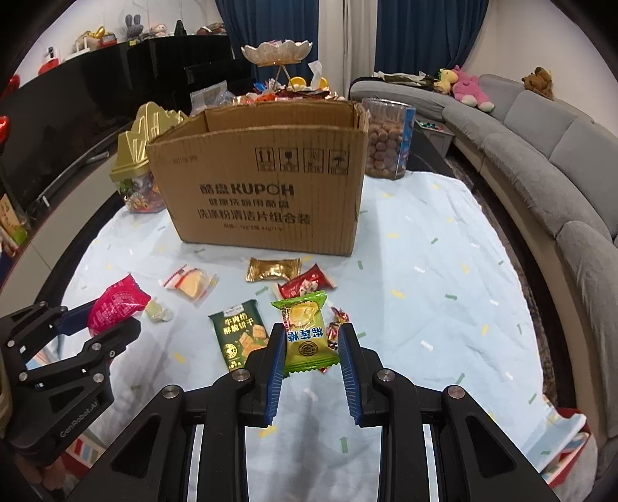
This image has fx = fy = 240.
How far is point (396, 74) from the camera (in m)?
1.566
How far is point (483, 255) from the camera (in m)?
0.276
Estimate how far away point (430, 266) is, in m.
0.268
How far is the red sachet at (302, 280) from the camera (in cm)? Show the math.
Actual size ≈ 5.0 cm
Opposite edges: (278, 287), (326, 275)
Apparent size = √((326 − 278)² + (287 − 275)²) = 49 px
Depth = focal length × actual size ÷ apparent size = 240 × 5.0 ÷ 49 = 24.5 cm
